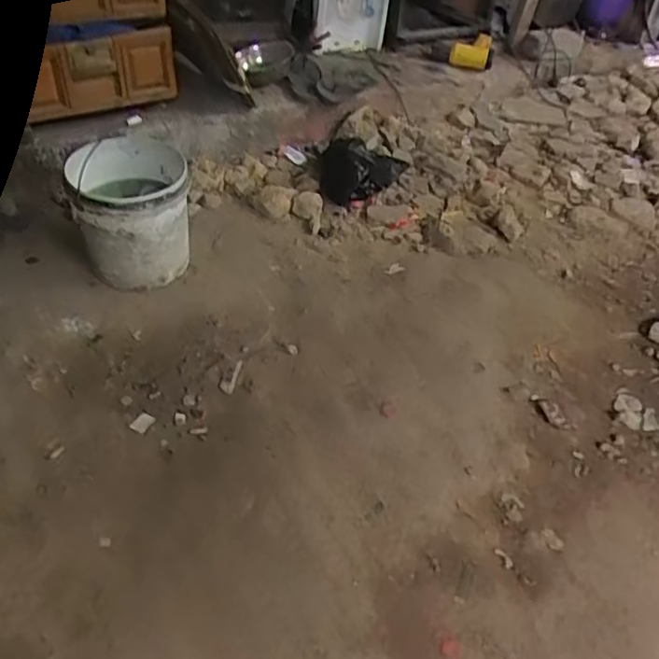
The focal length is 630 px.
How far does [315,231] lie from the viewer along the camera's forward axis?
1771 mm

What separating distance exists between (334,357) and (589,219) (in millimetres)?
952

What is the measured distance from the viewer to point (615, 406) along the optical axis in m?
1.34

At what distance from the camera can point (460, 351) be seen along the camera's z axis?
4.657 ft

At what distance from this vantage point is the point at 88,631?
95.0cm

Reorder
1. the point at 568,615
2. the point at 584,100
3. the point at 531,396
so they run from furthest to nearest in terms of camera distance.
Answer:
1. the point at 584,100
2. the point at 531,396
3. the point at 568,615

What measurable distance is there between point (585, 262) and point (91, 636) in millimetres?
1451

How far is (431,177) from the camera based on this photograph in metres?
1.99

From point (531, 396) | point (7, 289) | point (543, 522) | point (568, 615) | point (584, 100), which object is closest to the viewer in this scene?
point (568, 615)

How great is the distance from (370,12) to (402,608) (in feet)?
7.34

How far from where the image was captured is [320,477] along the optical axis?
46.00 inches

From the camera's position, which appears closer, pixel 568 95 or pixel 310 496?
pixel 310 496

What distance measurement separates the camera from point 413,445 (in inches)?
48.77

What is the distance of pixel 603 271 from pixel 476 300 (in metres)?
0.39

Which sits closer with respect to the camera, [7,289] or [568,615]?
[568,615]

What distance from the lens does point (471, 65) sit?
2327 millimetres

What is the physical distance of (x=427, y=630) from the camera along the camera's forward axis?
988mm

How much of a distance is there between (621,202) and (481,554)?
4.180ft

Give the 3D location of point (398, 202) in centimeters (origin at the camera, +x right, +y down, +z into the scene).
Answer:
(20.7, -38.5, 189.4)

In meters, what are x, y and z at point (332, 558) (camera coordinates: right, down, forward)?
(0.006, 0.386, 1.058)

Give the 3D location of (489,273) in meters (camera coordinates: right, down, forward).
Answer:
(0.425, -0.147, 1.664)

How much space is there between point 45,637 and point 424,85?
2036mm

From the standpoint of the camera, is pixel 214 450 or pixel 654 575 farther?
pixel 214 450
